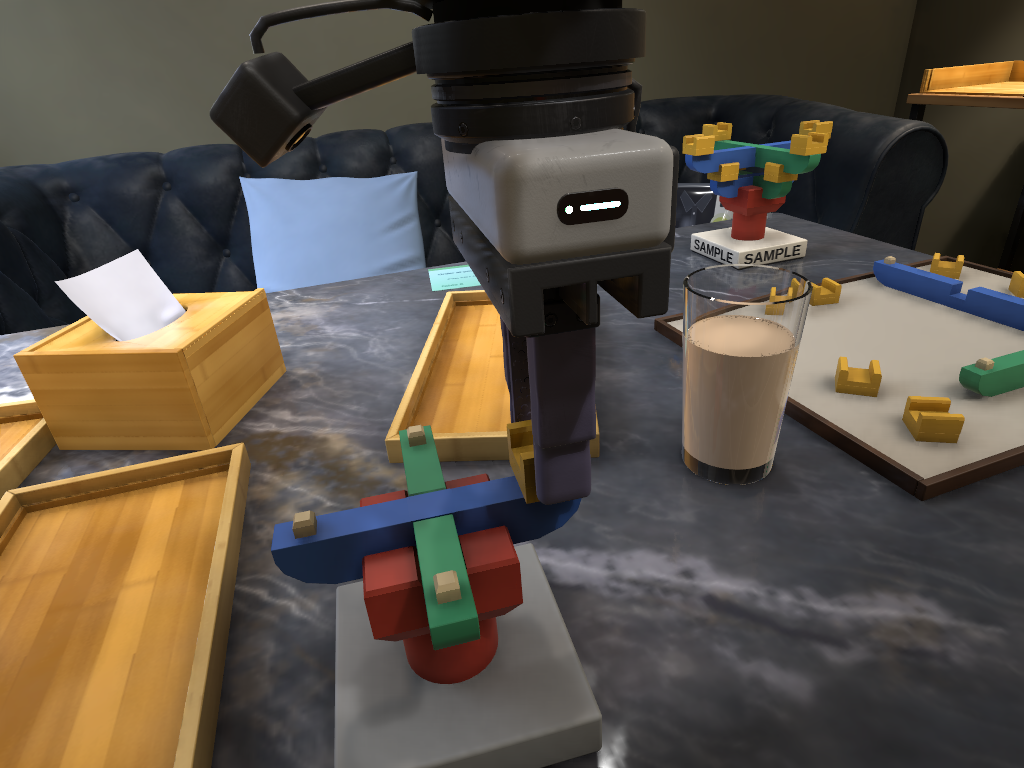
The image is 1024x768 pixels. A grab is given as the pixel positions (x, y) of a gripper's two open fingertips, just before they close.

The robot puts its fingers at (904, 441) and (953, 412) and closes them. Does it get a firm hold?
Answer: Yes

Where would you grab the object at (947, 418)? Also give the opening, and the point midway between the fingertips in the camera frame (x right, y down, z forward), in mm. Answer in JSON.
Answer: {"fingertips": [[892, 424], [967, 427]], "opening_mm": 48, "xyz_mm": [303, 30, 447]}

